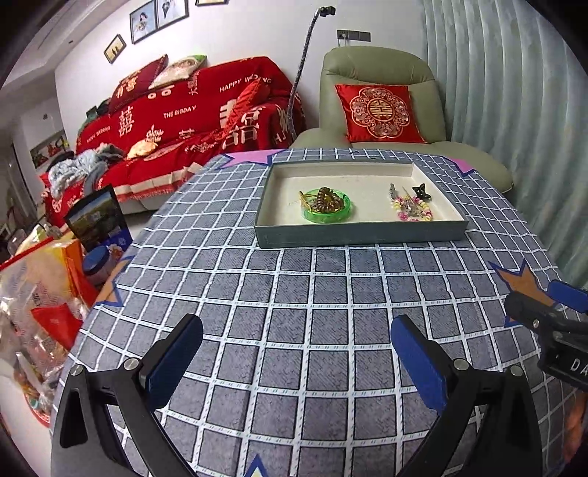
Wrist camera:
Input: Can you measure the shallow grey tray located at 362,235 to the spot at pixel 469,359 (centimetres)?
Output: 18.8
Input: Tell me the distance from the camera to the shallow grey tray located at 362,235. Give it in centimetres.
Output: 26.6
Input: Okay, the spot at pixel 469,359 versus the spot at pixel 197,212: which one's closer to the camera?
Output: spot at pixel 469,359
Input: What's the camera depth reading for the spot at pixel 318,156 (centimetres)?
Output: 52.1
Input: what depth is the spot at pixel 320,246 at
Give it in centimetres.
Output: 28.2
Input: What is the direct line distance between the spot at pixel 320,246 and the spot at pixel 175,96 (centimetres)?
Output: 182.5
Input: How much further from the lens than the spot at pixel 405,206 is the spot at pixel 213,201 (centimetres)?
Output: 8.1
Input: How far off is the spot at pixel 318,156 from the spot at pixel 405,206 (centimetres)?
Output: 28.4
